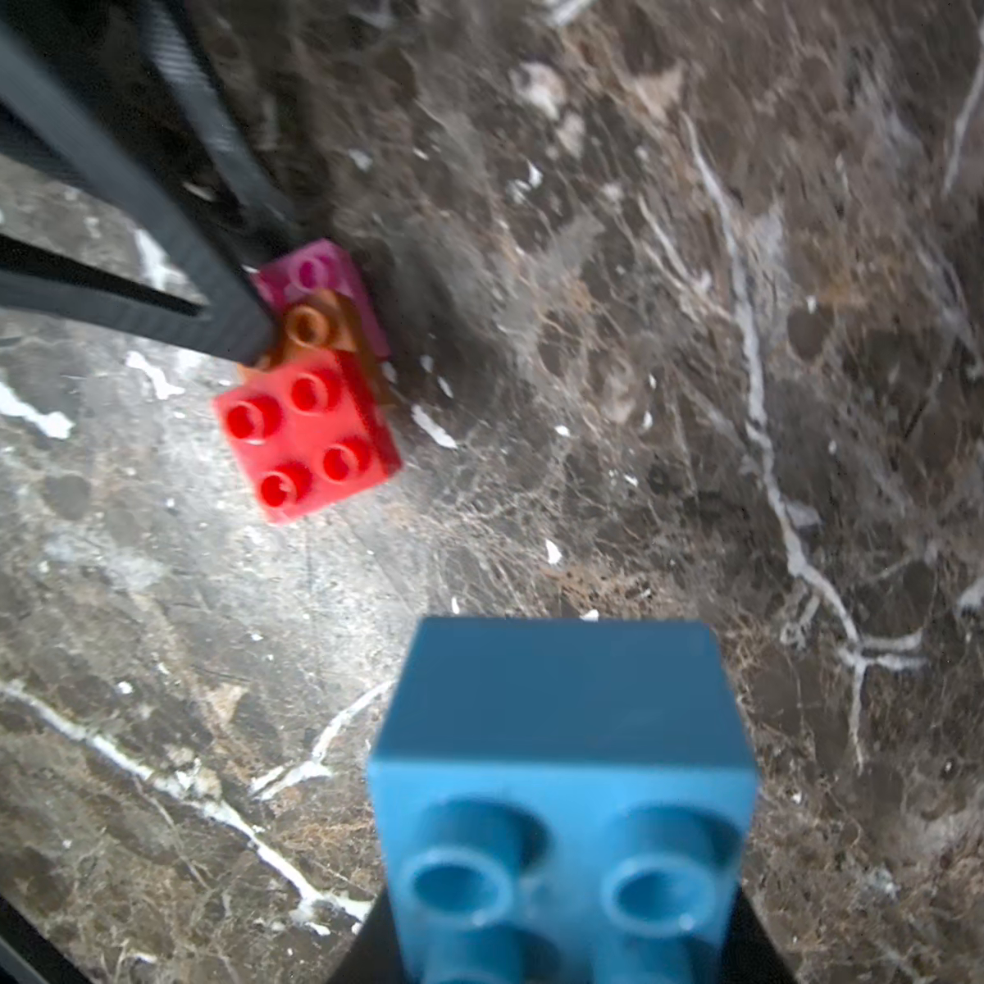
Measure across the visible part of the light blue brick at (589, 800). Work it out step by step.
Physical size: about 3.6 cm
Endpoints: (371, 800), (755, 800)
Size in the image = 755 - 371 = 384 px
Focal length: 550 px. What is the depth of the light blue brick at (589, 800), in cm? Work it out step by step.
Distance = focal length * physical size / size in the image = 550 * 3.6 / 384 = 5.2 cm
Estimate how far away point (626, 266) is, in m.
0.181
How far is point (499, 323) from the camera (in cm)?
18.3
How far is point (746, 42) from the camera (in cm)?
16.9
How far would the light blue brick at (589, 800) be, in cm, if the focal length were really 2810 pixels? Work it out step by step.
Distance = focal length * physical size / size in the image = 2810 * 3.6 / 384 = 26.3 cm
